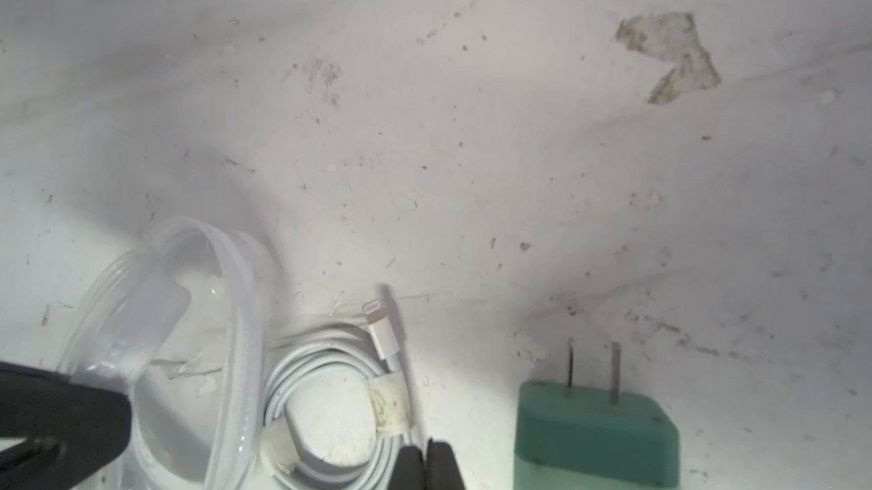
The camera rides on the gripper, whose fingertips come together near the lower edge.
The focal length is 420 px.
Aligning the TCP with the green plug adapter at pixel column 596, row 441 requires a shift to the right.
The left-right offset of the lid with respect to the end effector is 3.7 inches left.
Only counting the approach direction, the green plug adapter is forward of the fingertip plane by 0.5 inches.
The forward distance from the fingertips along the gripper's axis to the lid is 2.4 inches.
